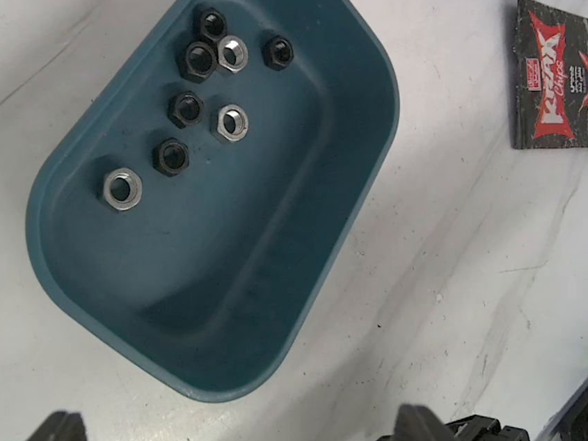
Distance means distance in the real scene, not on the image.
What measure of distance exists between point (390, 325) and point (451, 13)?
0.954 ft

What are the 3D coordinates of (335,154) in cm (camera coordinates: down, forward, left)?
(-4.7, 35.3, -2.9)

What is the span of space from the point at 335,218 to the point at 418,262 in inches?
6.12

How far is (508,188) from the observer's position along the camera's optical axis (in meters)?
0.527

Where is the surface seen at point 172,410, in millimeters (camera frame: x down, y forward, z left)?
(112, 305, 79)

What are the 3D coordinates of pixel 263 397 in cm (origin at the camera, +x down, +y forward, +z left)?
(11.5, 34.7, 2.4)

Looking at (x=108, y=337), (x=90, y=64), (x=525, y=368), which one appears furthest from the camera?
(x=525, y=368)

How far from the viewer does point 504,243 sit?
52.1 centimetres

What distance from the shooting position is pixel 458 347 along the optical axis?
1.562 feet

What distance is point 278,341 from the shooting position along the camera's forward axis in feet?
0.935

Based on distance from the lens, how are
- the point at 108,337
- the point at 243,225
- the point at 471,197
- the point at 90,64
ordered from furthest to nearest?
the point at 471,197
the point at 243,225
the point at 90,64
the point at 108,337

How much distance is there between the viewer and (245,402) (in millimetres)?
338

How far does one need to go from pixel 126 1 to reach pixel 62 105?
0.078 meters

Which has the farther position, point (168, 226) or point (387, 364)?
point (387, 364)

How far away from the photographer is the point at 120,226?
0.278m

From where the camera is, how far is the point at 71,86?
259mm

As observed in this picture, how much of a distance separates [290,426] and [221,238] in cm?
14.0

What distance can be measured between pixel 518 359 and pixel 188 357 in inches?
14.77

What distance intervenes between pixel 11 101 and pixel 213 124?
0.126 m

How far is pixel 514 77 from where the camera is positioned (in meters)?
0.539

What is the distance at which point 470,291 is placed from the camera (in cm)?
48.7

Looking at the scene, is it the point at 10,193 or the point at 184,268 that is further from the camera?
the point at 184,268

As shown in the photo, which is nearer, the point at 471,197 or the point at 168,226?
the point at 168,226
